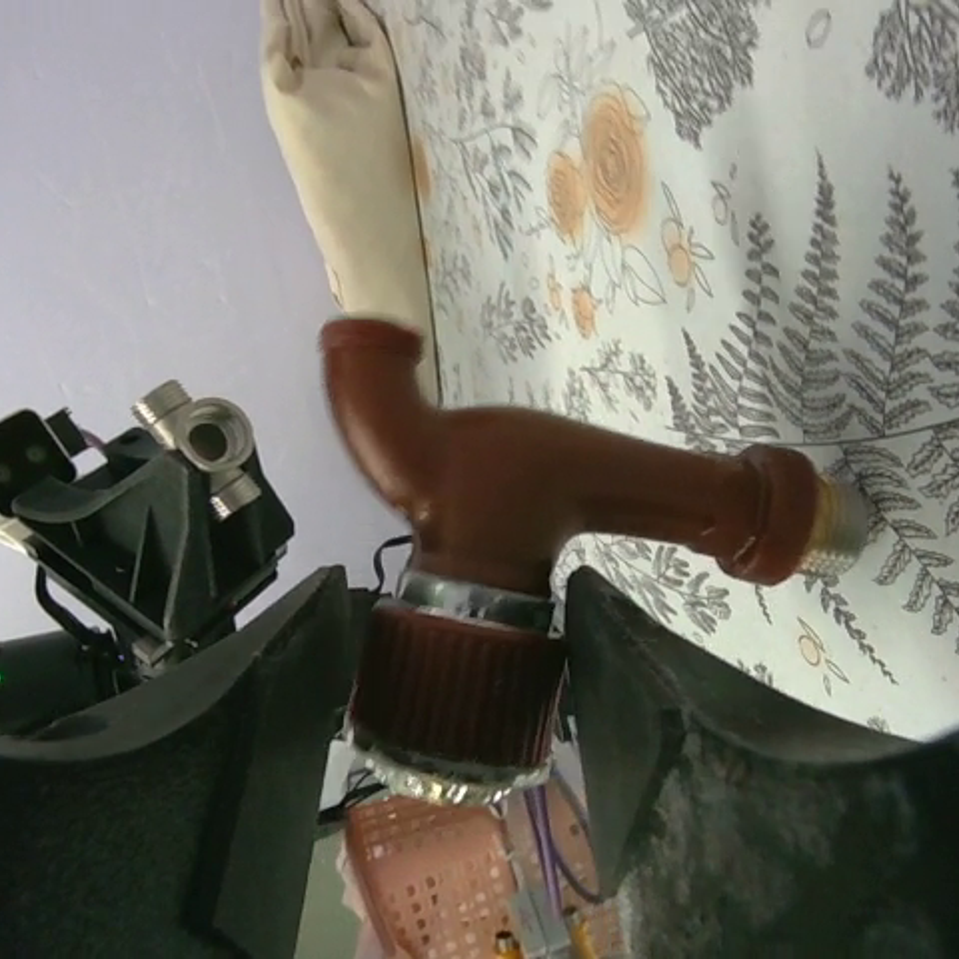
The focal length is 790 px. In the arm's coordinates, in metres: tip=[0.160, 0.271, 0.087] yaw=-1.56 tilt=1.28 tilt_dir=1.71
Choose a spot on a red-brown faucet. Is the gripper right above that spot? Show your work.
Red-brown faucet: pixel (572, 490)
Spot straight below the gripper: (832, 483)
Gap right in the picture: about -0.003 m
Gap up in the picture: about 0.021 m
Picture right, in the arm's axes = (cos(yaw), sin(yaw)) = (cos(-1.56), sin(-1.56)) = (0.011, -1.000)
Picture up, in the arm's axes = (-sin(yaw), cos(yaw)) = (1.000, 0.011)
Move = gap right * picture right + gap up * picture up = -0.003 * (0.011, -1.000) + 0.021 * (1.000, 0.011) = (0.021, 0.003) m
New position = tip + move = (0.160, 0.271) + (0.021, 0.003) = (0.181, 0.274) m
Length of the move = sqrt(0.021^2 + 0.003^2) = 0.021 m
Lined up (within 0.02 m)? 0.021 >= 0.02, so no
